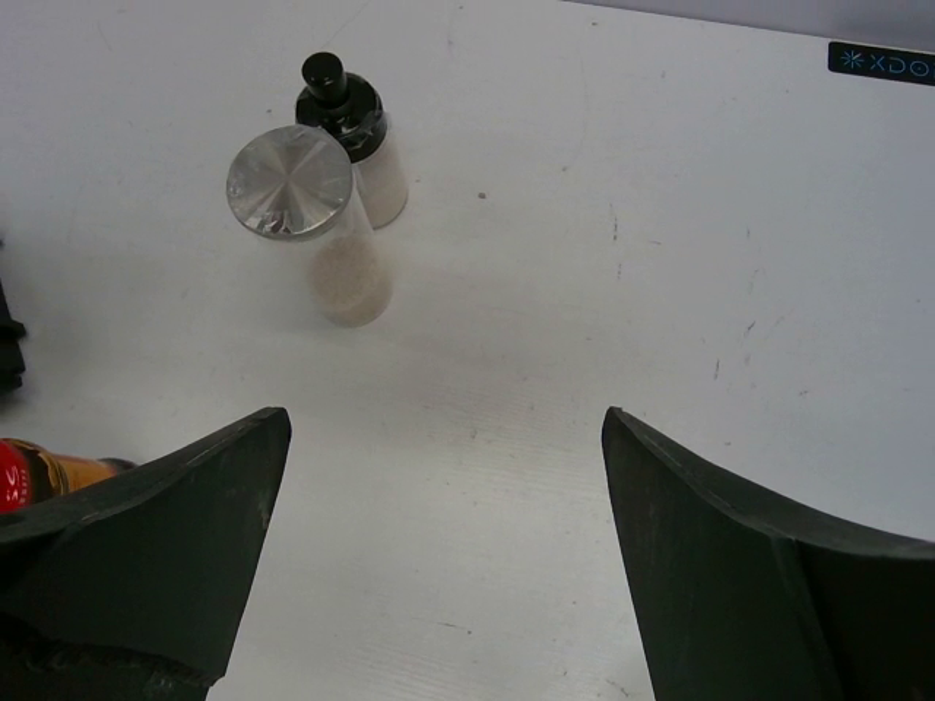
> Robot, is the small black-capped bottle located at column 339, row 102 under 20cm from your finger tips? Return a boolean.
False
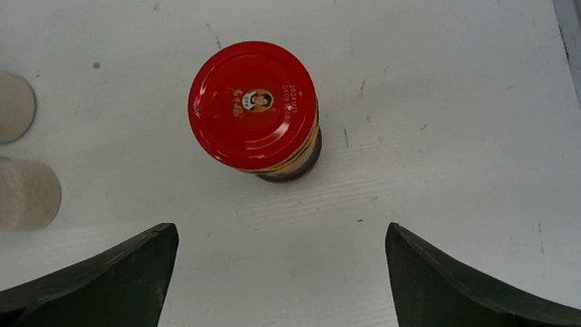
> Robot, is the red-capped condiment bottle located at column 252, row 98 under 3cm from your finger tips? Return a boolean.
False
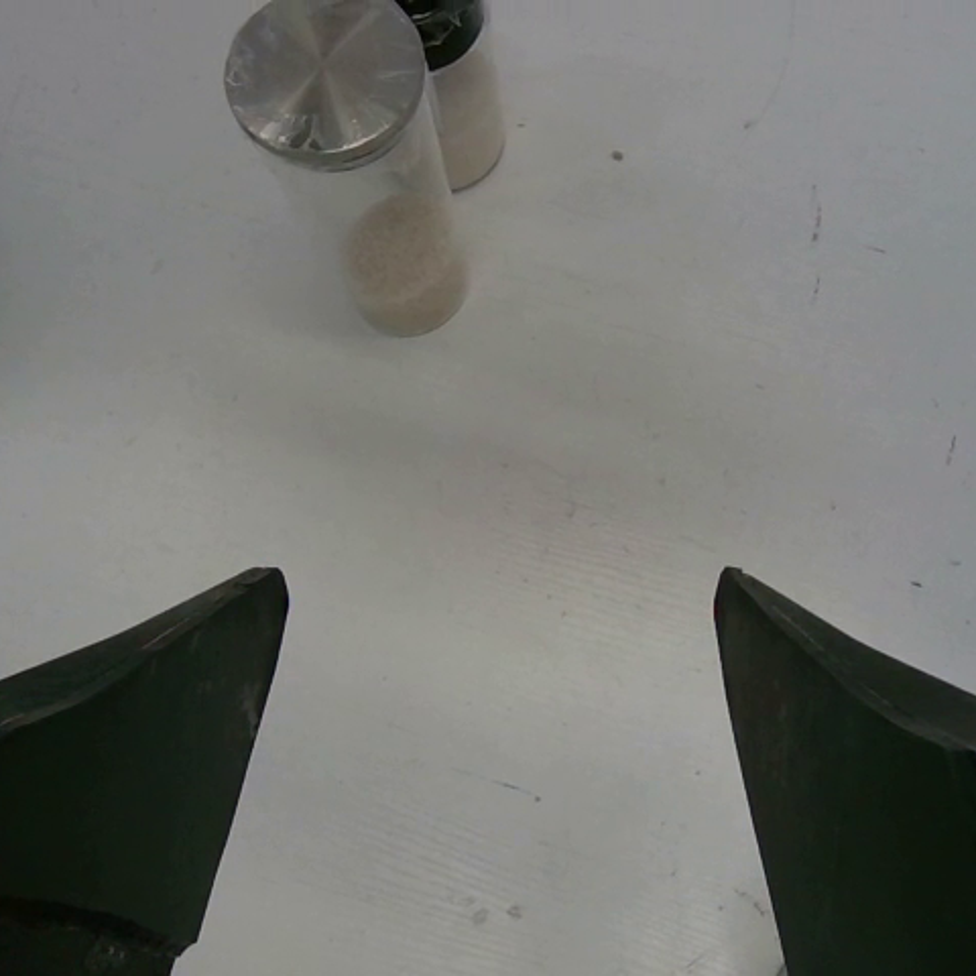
> Robot, is the silver-capped jar located at column 324, row 80 under 30cm from your finger tips? Return a boolean.
True
